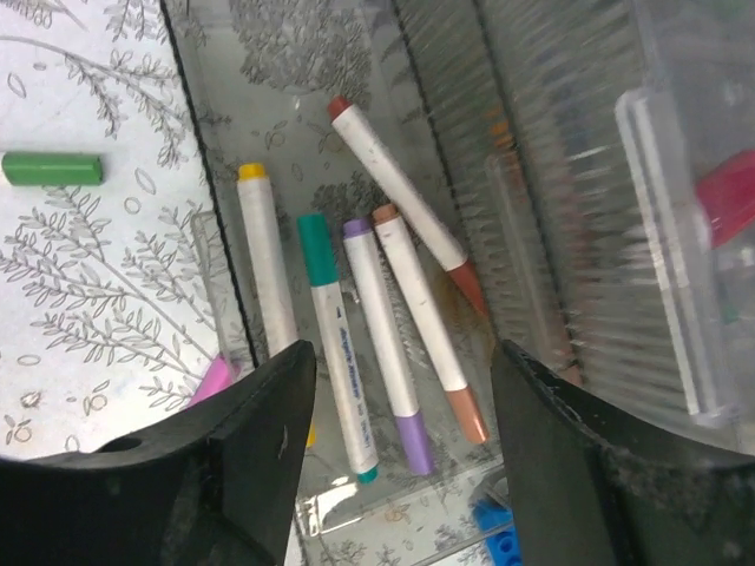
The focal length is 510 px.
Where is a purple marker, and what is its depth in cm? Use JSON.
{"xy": [383, 343], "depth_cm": 23.0}
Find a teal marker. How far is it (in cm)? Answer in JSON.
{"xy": [334, 343], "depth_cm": 22.3}
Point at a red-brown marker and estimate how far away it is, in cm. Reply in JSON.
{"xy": [401, 189], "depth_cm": 22.7}
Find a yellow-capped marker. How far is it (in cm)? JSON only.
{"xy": [268, 265], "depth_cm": 21.8}
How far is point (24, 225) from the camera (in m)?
0.197
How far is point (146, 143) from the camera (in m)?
0.210
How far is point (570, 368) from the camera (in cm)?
15.9
